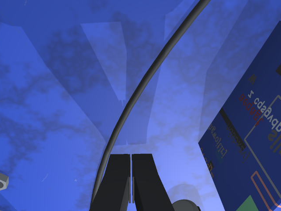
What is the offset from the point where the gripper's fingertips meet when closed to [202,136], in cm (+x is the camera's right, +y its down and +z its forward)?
(4.2, -1.6, 1.3)

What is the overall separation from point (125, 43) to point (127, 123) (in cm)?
4.8

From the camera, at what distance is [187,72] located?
14.6cm

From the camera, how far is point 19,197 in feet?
0.608

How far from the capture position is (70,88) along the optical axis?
0.145 m

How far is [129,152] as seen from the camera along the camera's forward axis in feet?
0.564

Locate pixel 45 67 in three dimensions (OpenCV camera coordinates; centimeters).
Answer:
(-4.8, -1.9, 13.8)

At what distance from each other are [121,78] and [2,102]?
0.065 metres

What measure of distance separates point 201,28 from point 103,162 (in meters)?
0.095

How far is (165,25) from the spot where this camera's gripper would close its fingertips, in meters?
0.078

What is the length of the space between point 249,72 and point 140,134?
0.069 m

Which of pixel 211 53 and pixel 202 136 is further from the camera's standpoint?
pixel 202 136

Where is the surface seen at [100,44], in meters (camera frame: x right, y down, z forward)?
(-0.019, -0.029, 0.135)

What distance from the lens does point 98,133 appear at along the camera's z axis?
0.162 m

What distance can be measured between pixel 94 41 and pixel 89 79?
0.81 inches

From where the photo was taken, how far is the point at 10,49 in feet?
0.433

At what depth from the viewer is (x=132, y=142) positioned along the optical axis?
168 millimetres

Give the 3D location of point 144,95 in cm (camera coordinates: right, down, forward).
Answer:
(0.2, -0.6, 15.1)

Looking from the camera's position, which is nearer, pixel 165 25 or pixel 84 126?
pixel 165 25

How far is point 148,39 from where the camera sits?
135 mm

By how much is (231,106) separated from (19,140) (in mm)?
121

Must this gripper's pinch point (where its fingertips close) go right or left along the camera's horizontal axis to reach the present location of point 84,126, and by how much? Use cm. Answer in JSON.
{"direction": "left", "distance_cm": 2.7}

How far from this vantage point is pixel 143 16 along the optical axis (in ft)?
0.423
